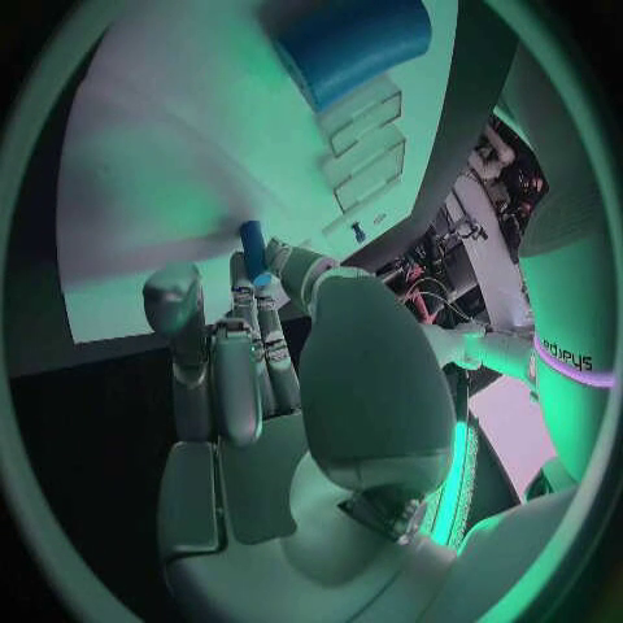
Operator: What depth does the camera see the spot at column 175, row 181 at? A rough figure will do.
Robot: About 67mm
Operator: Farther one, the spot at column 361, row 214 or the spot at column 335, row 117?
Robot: The spot at column 361, row 214
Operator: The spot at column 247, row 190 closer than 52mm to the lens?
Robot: Nope
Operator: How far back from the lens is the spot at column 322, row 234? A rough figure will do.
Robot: About 208mm
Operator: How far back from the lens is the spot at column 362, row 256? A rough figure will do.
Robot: About 403mm
